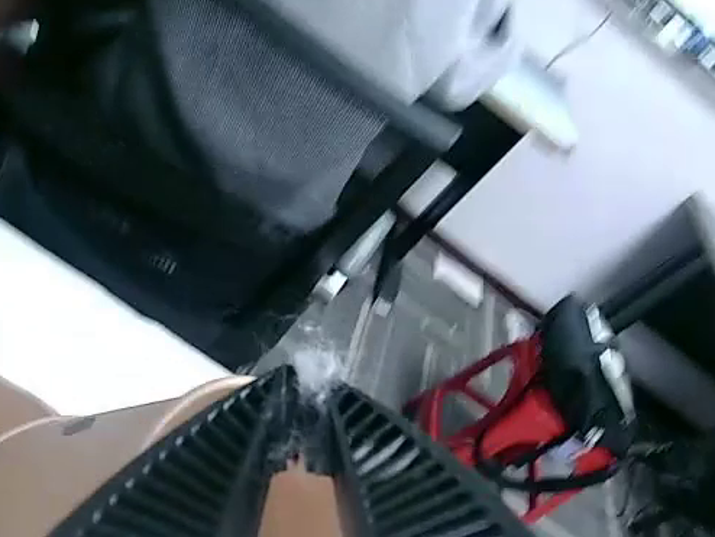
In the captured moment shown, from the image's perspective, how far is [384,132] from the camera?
665mm

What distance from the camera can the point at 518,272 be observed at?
2.243 metres

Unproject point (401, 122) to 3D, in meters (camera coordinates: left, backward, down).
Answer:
(-0.042, -0.630, -0.140)

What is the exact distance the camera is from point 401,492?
0.096m

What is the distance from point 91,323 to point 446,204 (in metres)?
1.571

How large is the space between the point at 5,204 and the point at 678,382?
6.870ft

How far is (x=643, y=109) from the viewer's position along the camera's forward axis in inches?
72.07

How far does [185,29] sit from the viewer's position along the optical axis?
2.150 feet

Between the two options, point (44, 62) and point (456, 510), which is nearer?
point (456, 510)

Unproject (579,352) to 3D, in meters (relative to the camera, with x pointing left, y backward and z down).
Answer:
(-0.446, -1.322, 0.169)

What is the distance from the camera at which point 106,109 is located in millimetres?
760

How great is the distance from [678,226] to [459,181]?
69.2cm

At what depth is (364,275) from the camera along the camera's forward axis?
1.955 metres

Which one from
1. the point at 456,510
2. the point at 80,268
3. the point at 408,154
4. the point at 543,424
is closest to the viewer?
the point at 456,510

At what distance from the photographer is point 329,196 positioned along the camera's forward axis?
73.8 centimetres

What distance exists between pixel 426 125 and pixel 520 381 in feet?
3.124

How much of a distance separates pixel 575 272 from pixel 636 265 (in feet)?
0.602

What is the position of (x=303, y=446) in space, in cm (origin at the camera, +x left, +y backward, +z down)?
(1.0, -12.2, 3.4)

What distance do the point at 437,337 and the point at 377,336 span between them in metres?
0.260

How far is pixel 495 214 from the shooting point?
214.7 cm

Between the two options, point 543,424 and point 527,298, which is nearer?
point 543,424

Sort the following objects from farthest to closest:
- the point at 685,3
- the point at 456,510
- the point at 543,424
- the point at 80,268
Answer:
the point at 685,3 → the point at 543,424 → the point at 80,268 → the point at 456,510

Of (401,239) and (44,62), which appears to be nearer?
(44,62)
